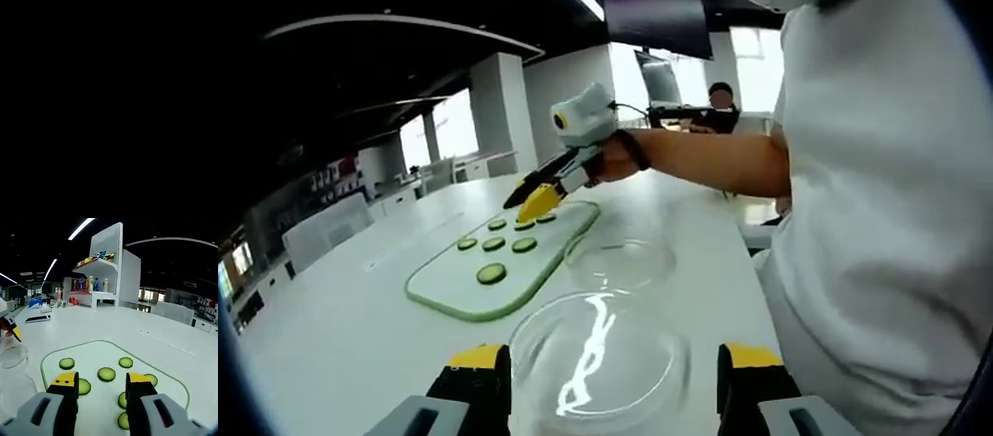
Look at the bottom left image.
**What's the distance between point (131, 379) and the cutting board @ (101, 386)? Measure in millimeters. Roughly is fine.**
71

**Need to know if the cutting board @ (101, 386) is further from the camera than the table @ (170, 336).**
no

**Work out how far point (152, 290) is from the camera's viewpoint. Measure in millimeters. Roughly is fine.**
4936

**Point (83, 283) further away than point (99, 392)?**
yes

